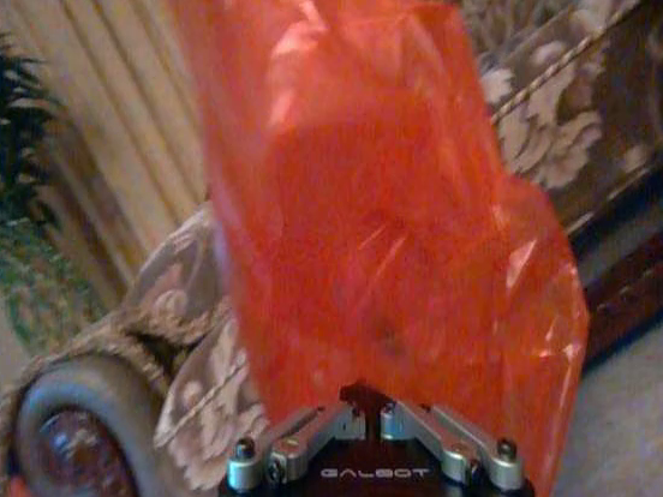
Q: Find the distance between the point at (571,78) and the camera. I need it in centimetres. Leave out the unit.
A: 55
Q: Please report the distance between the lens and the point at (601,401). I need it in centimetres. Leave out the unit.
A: 67
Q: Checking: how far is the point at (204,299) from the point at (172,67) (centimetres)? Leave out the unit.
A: 165
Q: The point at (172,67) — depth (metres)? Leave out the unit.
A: 2.11
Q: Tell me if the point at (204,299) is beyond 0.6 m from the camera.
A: yep
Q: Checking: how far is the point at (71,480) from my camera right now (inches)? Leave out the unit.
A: 31
